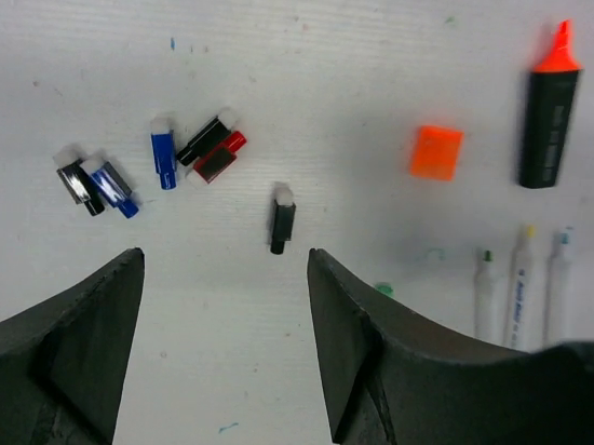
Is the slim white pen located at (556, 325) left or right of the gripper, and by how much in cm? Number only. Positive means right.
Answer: +23.2
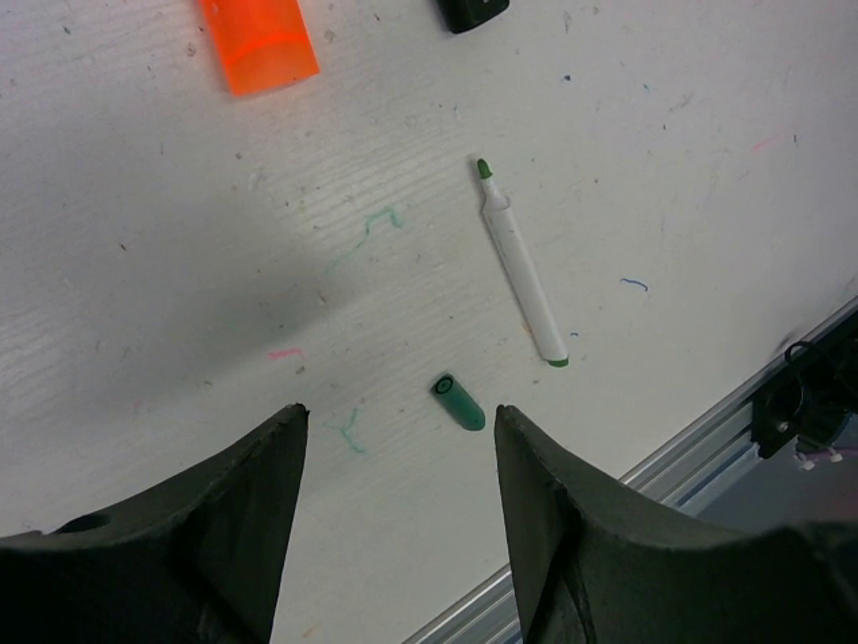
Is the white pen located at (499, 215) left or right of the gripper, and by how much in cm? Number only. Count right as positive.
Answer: +3.4
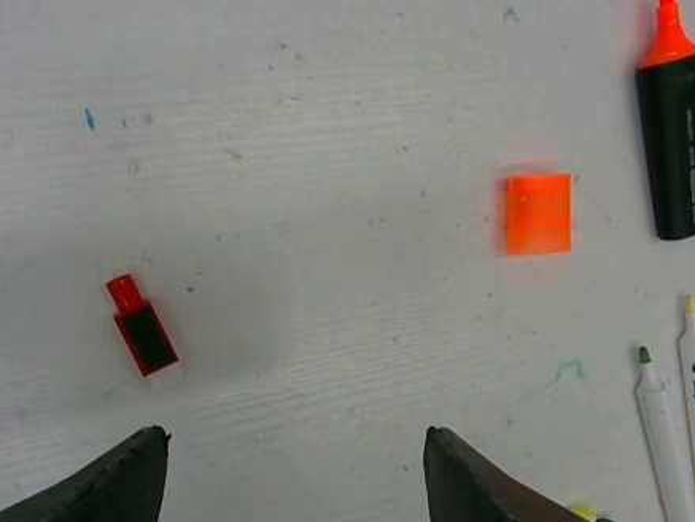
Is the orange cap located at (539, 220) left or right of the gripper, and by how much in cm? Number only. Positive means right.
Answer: +8.7
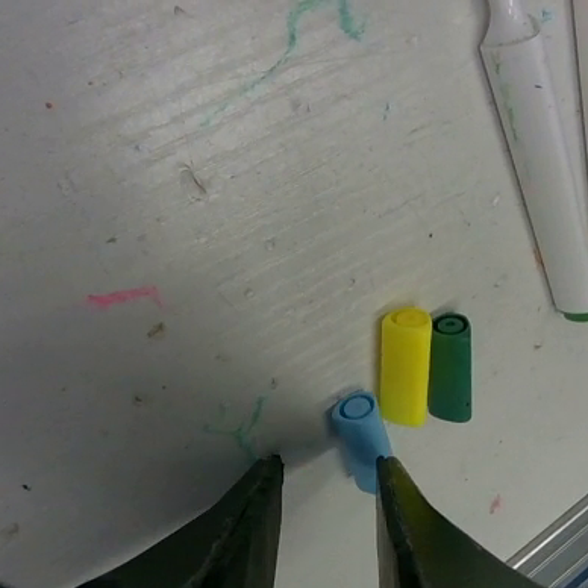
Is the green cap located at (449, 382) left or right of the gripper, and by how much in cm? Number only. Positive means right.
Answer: +3.0
